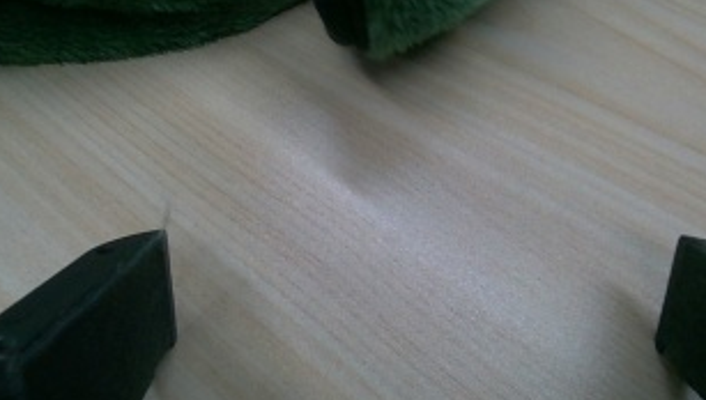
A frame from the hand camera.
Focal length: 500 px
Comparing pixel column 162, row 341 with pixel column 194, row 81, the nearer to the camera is pixel column 162, row 341.
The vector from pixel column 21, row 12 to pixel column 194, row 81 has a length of 4.8 centimetres.
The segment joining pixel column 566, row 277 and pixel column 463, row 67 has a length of 5.9 centimetres.
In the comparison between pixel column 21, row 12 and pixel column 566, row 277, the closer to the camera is pixel column 566, row 277.
